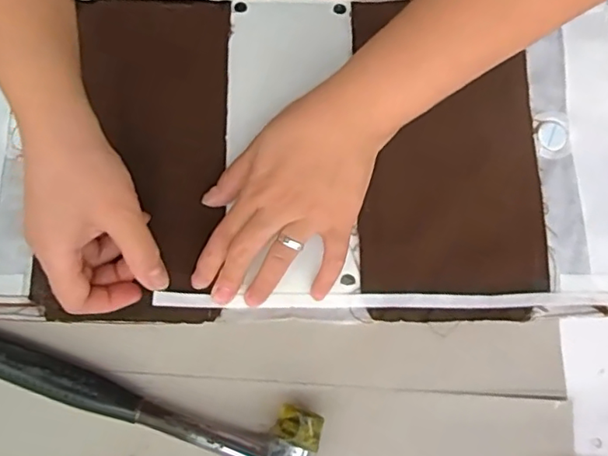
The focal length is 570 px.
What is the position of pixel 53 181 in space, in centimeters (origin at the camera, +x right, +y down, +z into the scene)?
(-13.0, -2.4, 29.4)

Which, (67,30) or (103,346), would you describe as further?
(103,346)

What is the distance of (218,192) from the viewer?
369 mm

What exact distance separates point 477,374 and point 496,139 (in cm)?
15.3

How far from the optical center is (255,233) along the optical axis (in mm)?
340

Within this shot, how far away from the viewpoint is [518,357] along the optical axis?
1.211ft

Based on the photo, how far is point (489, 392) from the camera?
1.188 feet

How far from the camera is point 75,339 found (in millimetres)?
356

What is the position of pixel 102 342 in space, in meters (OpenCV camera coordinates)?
(-0.125, 0.070, 0.357)

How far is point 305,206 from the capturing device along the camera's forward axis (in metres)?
0.337

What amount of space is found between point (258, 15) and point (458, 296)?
24.3 cm

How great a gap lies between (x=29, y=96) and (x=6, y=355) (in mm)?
157

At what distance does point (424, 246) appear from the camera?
370mm

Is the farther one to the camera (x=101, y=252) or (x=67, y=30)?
(x=101, y=252)

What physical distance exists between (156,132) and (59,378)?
0.546 ft

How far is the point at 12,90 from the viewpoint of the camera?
0.290 m

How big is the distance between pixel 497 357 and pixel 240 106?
0.774 ft

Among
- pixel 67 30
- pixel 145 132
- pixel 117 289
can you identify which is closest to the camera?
pixel 67 30

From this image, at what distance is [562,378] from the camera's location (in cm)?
37.1

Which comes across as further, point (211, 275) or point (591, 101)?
point (591, 101)

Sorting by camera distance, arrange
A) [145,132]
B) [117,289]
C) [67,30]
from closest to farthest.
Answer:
[67,30], [117,289], [145,132]

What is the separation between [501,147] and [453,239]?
0.241 feet

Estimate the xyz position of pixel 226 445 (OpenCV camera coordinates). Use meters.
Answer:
(-0.045, 0.124, 0.338)
